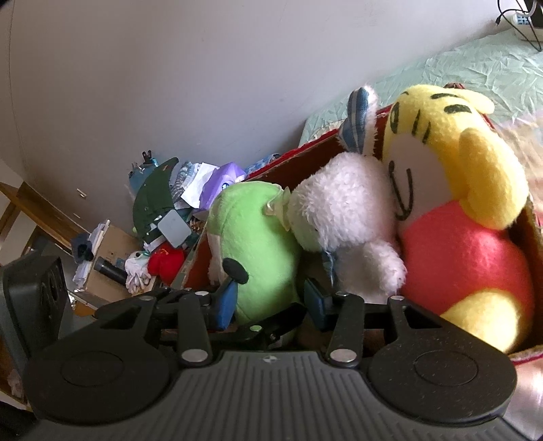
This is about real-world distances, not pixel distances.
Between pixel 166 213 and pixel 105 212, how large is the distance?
1.063 m

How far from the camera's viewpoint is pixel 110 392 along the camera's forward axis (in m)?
0.037

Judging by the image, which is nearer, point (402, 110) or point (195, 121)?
point (402, 110)

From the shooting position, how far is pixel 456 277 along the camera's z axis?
8.7 centimetres

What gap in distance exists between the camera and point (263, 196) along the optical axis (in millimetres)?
175

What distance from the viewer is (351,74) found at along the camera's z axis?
460 mm

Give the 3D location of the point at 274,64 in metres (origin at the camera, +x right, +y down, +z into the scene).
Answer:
(0.005, -0.351, 0.490)

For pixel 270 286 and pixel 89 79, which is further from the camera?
pixel 89 79

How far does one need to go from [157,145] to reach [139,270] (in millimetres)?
423

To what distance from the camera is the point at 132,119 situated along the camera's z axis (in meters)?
0.699

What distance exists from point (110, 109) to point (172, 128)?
26.0cm

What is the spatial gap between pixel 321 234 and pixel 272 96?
0.524 metres

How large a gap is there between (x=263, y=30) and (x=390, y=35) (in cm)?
26.6

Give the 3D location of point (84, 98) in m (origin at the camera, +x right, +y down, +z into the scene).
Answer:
(-0.677, -0.441, 0.641)

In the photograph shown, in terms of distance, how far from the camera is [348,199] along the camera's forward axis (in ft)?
0.434

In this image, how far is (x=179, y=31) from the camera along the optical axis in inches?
17.44

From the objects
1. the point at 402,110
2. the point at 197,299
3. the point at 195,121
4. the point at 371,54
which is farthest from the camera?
the point at 195,121

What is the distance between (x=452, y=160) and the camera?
8.7cm

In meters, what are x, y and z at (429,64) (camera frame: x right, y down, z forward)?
(0.316, -0.315, 0.359)

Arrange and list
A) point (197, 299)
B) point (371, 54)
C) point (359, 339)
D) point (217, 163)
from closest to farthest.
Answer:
1. point (359, 339)
2. point (197, 299)
3. point (371, 54)
4. point (217, 163)

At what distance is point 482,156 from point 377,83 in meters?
0.486

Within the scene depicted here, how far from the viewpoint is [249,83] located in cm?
54.3

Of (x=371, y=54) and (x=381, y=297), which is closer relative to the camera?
(x=381, y=297)
